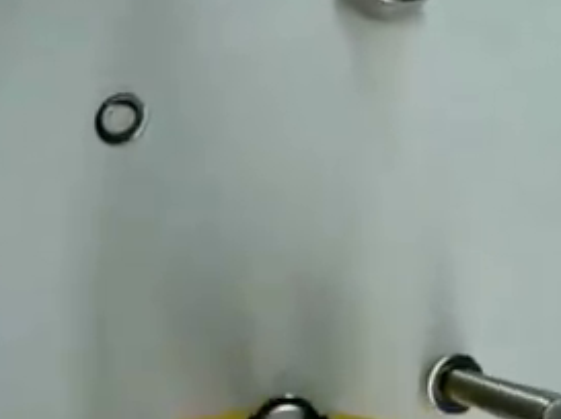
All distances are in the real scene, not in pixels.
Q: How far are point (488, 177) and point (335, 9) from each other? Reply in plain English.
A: The real-world distance between point (488, 177) and point (335, 9) is approximately 0.084 m.
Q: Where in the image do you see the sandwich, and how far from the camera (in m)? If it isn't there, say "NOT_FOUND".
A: NOT_FOUND
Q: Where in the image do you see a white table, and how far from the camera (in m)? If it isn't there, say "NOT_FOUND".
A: (214, 257), 0.132 m
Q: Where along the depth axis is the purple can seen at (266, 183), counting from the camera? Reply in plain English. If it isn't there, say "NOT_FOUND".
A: NOT_FOUND
